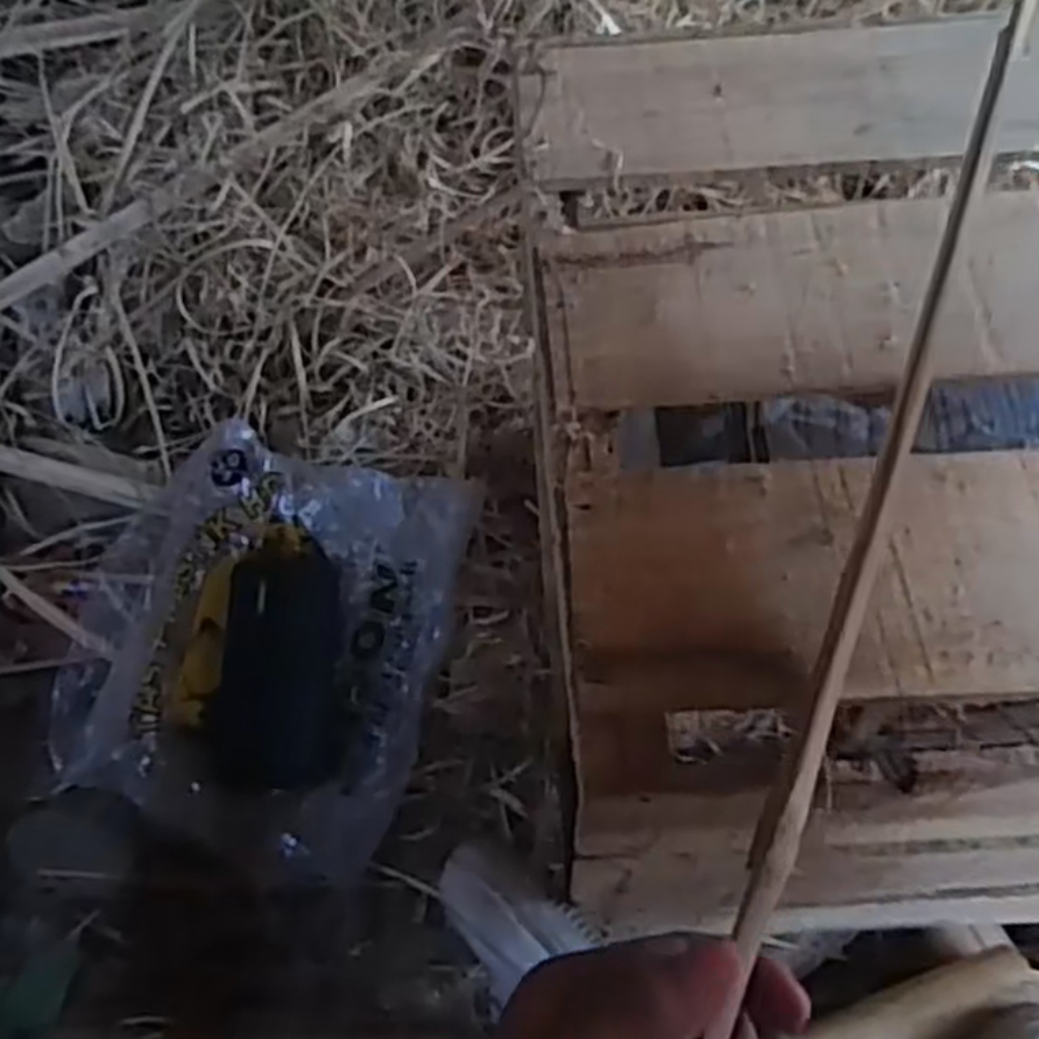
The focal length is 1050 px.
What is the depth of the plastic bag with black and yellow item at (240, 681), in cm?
74.7
